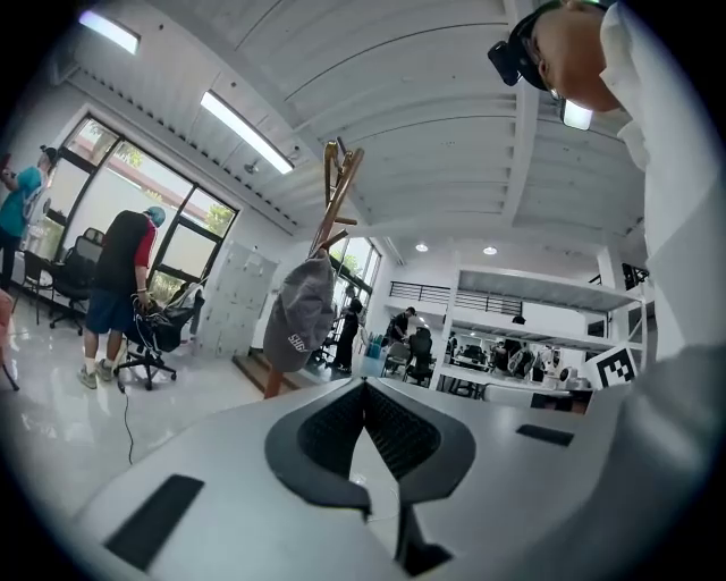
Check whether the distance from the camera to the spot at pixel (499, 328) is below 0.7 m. Nope.
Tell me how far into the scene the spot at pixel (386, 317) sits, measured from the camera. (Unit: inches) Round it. Its depth is about 316 in.
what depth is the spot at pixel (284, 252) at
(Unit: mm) About 3543 mm.
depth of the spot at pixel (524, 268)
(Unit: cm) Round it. Around 520 cm.
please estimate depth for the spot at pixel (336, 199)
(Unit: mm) 452 mm, roughly.
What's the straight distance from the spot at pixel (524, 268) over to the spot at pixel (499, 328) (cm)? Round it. I'd say 670 cm.
